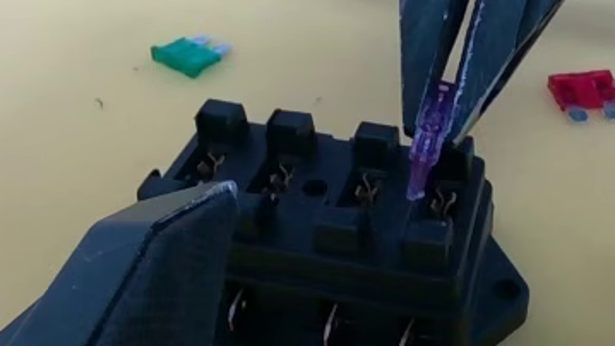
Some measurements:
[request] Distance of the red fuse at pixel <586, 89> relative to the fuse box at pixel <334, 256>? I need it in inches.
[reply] 4.6 in
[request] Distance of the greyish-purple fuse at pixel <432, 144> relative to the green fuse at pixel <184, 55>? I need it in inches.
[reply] 5.1 in
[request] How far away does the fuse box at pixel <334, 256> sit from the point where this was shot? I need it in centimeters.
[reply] 12.2 cm
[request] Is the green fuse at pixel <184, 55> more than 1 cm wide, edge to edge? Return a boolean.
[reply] true
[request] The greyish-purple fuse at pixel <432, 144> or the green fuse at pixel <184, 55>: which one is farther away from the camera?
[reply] the green fuse
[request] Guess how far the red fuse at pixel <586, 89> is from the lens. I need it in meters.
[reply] 0.207 m
